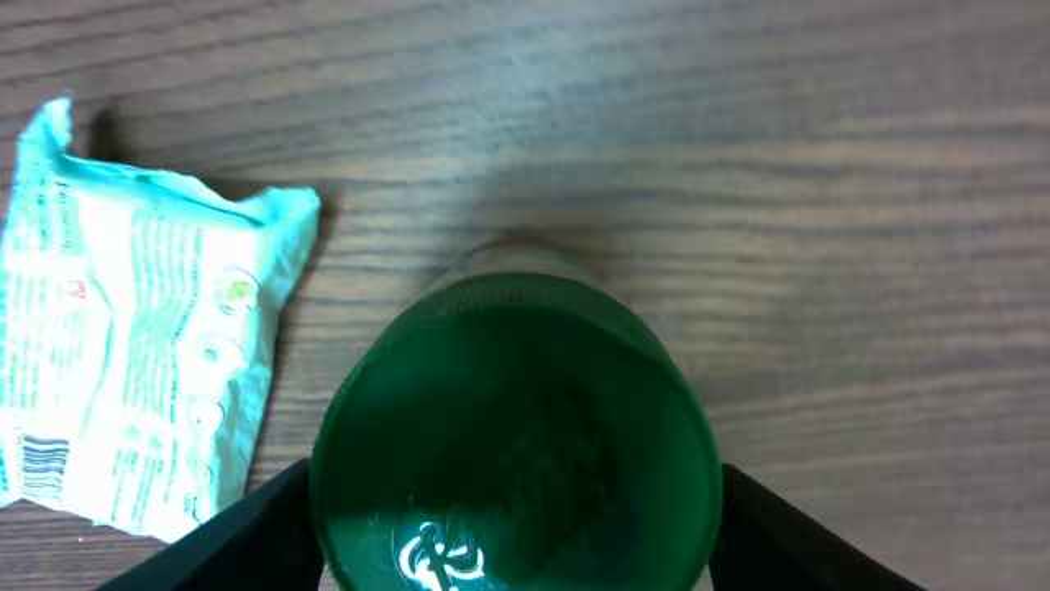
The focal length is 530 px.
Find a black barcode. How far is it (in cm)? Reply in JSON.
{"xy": [45, 452], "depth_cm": 15.3}
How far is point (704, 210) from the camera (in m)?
0.16
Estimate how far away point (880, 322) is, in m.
0.16
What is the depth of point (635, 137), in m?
0.15
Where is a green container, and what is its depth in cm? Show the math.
Position in the image: (515, 473)
Endpoints: (323, 421), (704, 418)
Size in pixels = √((704 − 323)² + (421 − 418)²) = 381 px
Physical size ≈ 5.4 cm
Distance from the camera = focal length × physical size ÷ size in pixels = 530 × 5.4 ÷ 381 = 7.5 cm
